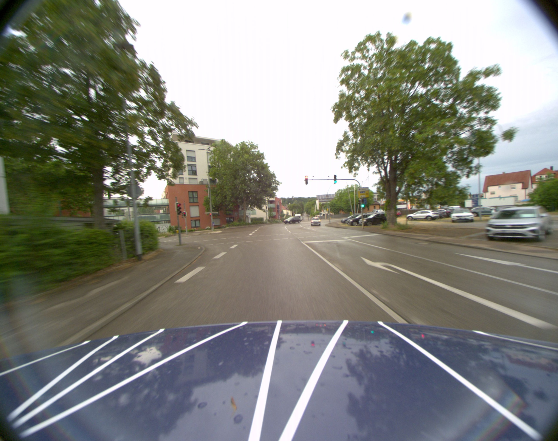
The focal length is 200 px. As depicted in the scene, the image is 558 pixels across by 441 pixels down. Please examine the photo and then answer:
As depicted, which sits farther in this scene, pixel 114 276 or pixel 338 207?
pixel 338 207

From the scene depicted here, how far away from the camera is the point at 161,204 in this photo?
120 feet

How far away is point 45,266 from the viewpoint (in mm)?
4458

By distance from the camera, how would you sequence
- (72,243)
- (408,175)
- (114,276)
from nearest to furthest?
(72,243), (114,276), (408,175)

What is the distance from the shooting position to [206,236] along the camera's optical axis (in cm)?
2115

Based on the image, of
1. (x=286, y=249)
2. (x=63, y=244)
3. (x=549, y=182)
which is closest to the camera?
(x=63, y=244)

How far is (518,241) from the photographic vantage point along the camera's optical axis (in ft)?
32.3

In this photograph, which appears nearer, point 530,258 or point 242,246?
point 530,258

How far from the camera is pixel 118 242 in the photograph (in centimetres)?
753

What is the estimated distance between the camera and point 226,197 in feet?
121

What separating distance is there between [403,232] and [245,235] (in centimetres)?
1428

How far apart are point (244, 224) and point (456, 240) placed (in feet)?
104

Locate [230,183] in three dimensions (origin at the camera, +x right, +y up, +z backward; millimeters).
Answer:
(-8632, 6704, -33832)

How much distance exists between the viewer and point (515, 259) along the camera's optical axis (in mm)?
6684

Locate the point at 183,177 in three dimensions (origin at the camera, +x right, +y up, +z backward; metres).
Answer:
(-19.72, 9.20, -39.95)

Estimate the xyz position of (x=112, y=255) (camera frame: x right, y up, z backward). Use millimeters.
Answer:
(-5856, -1148, -6837)

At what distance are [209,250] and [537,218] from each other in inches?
648

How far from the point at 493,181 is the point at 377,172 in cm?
7488

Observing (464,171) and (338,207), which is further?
(338,207)

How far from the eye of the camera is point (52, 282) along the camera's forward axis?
4728 mm

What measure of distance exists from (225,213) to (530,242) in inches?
1453

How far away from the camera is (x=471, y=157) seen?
14118 mm

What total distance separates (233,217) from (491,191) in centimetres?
7962
